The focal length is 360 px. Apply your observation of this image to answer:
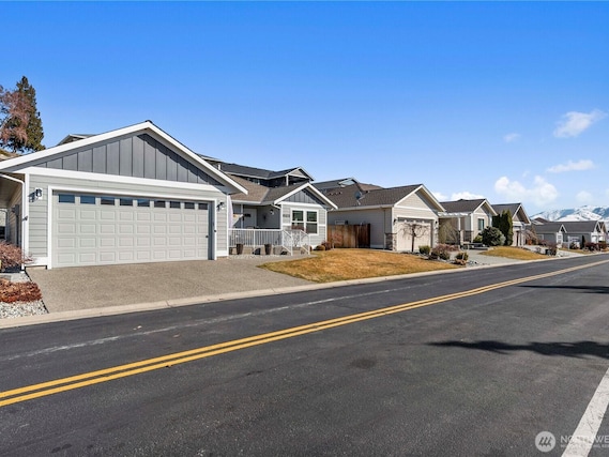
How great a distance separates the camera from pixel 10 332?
615 cm

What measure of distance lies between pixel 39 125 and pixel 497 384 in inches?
2392

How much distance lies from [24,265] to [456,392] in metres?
13.5

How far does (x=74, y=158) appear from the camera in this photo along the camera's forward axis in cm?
1296

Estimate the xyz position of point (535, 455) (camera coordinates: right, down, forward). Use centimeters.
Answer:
(186, 183, 295)

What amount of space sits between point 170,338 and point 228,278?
6675 millimetres

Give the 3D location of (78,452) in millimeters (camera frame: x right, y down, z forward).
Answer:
(-1822, 1805, 2805)

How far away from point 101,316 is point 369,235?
24.8 m

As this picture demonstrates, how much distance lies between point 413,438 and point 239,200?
21.1 metres

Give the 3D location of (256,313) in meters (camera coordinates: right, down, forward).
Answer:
(-1.09, 1.90, 7.96)

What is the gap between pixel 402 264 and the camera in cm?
1994

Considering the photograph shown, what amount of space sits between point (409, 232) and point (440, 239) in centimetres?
1243

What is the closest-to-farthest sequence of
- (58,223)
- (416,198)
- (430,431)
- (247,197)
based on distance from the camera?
(430,431), (58,223), (247,197), (416,198)

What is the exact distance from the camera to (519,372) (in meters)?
4.70

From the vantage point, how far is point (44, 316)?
719 centimetres

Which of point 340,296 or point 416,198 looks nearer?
point 340,296

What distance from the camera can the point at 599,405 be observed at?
3847mm

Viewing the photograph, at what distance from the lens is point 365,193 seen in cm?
3315

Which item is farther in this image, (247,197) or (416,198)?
(416,198)

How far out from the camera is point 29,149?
156 ft

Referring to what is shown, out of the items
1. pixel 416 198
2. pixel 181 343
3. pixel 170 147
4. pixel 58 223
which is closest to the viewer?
pixel 181 343

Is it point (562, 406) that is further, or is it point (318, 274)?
point (318, 274)

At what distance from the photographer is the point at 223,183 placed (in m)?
16.9
